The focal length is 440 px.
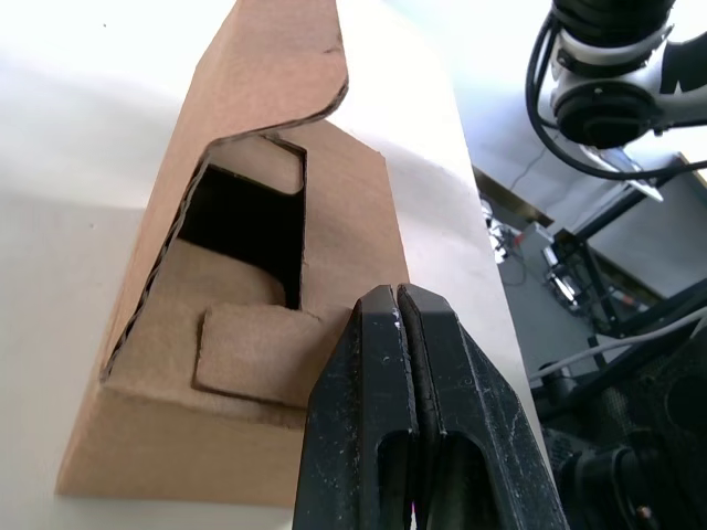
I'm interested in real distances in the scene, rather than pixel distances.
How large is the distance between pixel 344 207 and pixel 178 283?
6.0cm

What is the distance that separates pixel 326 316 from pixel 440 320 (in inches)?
1.24

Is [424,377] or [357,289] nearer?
[424,377]

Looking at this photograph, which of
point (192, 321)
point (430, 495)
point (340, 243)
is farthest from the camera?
point (340, 243)

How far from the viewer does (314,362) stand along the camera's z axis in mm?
88

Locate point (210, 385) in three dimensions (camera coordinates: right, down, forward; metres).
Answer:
(-0.026, 0.022, 0.077)

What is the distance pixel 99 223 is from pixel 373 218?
0.11 m

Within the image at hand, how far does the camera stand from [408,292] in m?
0.09

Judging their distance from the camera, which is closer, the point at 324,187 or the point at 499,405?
the point at 499,405

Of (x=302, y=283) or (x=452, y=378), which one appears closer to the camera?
(x=452, y=378)

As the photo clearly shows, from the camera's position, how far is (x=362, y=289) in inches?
4.37

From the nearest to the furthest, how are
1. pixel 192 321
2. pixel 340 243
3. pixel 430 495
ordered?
pixel 430 495 < pixel 192 321 < pixel 340 243

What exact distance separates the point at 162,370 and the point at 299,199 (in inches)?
2.46

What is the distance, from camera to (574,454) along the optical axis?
1.078 feet

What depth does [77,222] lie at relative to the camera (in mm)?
164

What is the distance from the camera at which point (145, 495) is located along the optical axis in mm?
109

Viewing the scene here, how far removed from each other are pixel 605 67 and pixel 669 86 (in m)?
0.05

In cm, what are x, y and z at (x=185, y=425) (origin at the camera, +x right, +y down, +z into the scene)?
(-3.2, 3.0, 8.1)

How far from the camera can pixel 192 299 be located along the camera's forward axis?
0.282 feet

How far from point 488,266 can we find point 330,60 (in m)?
0.27

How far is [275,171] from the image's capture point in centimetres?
12.6

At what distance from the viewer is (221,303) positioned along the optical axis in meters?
0.10

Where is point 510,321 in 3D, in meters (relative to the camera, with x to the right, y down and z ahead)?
(0.102, 0.038, 0.285)
